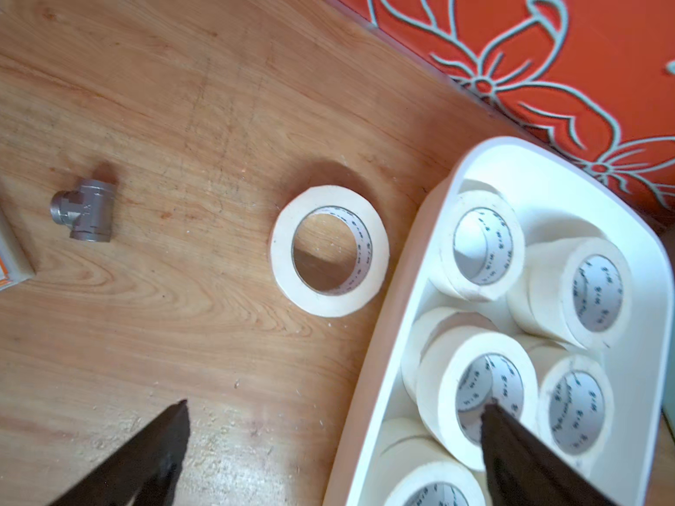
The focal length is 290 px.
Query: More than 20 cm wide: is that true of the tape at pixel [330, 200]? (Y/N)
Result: N
